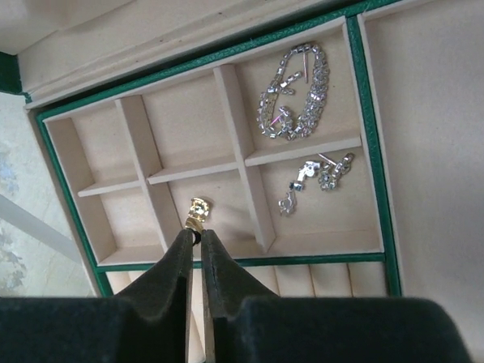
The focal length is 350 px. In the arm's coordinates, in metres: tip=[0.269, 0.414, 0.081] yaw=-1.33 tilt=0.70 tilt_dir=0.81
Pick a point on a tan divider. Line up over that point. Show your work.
Tan divider: pixel (162, 202)
Where the gripper would land: (218, 216)
Offset right in the picture ≈ -0.025 m
Offset up in the picture ≈ 0.005 m
Picture right, in the arm's axes = (cos(yaw), sin(yaw)) = (cos(-1.33), sin(-1.33)) = (0.238, -0.971)
Picture up, in the arm's axes = (-sin(yaw), cos(yaw)) = (0.971, 0.238)
Move = offset right · picture right + offset up · picture up = -0.025 · (0.238, -0.971) + 0.005 · (0.971, 0.238) = (-0.001, 0.025) m
Target = tip + move = (0.269, 0.414) + (-0.001, 0.025) = (0.268, 0.439) m
Distance to move = √((-0.001)² + 0.025²) = 0.025 m
Lined up to begin with (within 0.02 m)? 0.025 ≥ 0.02, so no
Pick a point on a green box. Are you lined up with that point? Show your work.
Green box: pixel (371, 138)
Where the gripper would land: (218, 216)
Offset right in the picture ≈ 0.062 m
Offset up in the picture ≈ 0.043 m
Picture right, in the arm's axes = (cos(yaw), sin(yaw)) = (cos(-1.33), sin(-1.33)) = (0.238, -0.971)
Picture up, in the arm's axes = (-sin(yaw), cos(yaw)) = (0.971, 0.238)
Move = offset right · picture right + offset up · picture up = 0.062 · (0.238, -0.971) + 0.043 · (0.971, 0.238) = (0.057, -0.050) m
Target = tip + move = (0.269, 0.414) + (0.057, -0.050) = (0.326, 0.364) m
Distance to move = √(0.057² + (-0.050)²) = 0.076 m
Lined up (within 0.02 m)? 0.076 ≥ 0.02, so no
